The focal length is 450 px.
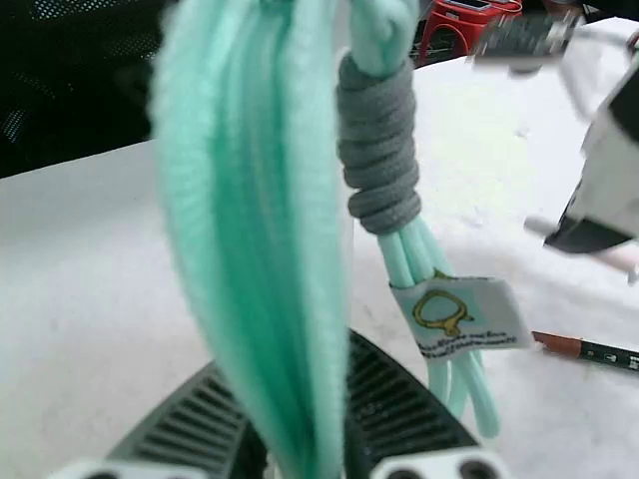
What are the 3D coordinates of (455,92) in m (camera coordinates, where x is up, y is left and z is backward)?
(0.158, -0.146, -0.485)

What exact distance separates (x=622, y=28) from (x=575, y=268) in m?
0.43

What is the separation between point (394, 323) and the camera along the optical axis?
0.920 ft

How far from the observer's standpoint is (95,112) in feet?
1.67

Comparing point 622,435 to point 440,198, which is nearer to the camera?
point 622,435

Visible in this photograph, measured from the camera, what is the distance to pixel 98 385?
26.8 centimetres

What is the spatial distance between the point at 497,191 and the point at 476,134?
0.281 ft

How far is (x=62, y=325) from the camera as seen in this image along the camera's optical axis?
0.30 meters

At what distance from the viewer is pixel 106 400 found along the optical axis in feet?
0.85

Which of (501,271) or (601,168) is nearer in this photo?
(601,168)

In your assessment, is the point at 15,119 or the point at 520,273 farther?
the point at 15,119

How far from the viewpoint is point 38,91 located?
1.563 ft

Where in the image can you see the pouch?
[254,249]

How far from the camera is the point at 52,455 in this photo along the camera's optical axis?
0.787 ft

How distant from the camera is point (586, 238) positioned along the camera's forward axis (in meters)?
0.23

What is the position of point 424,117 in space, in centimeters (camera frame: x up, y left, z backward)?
(12.3, -10.6, -45.4)

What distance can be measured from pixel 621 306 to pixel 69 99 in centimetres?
53.9

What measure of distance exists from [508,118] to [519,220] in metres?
0.15
